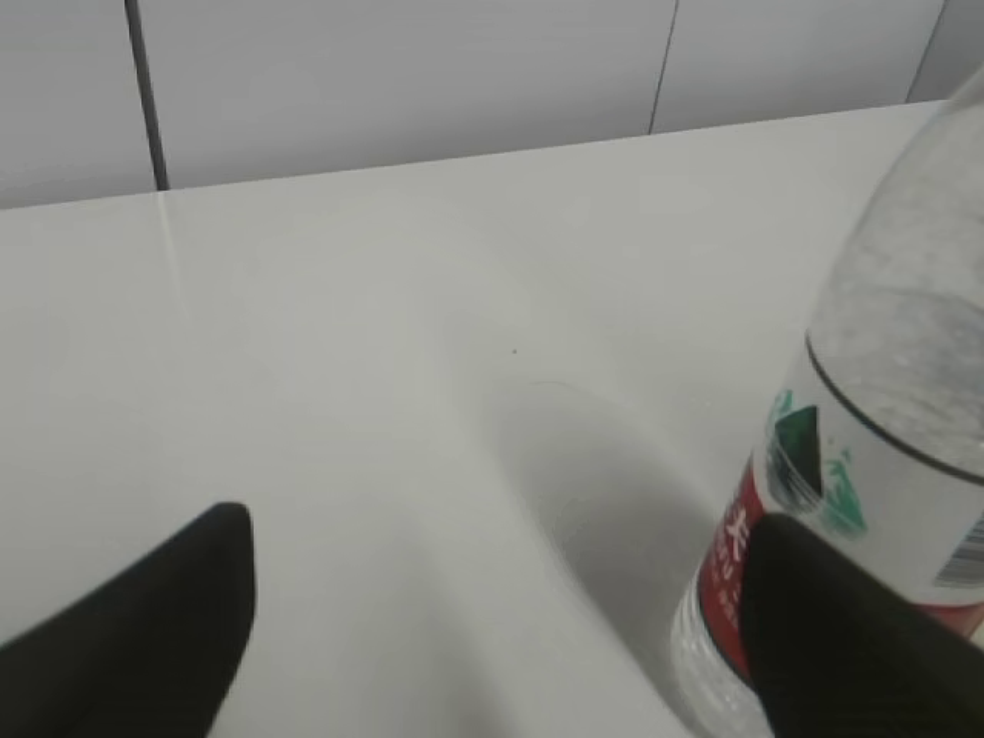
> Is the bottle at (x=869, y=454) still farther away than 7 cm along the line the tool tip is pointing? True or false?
False
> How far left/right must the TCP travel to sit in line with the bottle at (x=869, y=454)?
Right 6.9 cm
